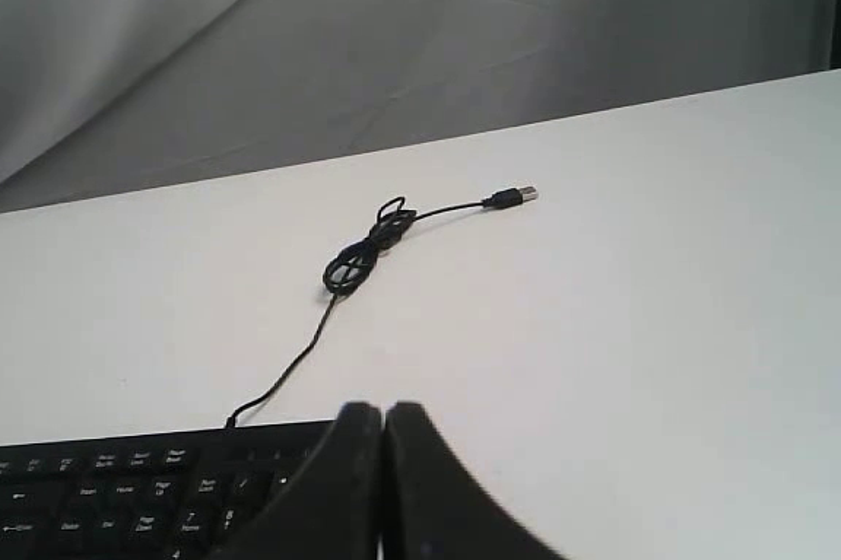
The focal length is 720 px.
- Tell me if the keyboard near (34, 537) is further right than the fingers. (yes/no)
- no
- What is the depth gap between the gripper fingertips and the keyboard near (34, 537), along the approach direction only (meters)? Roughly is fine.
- 0.17 m
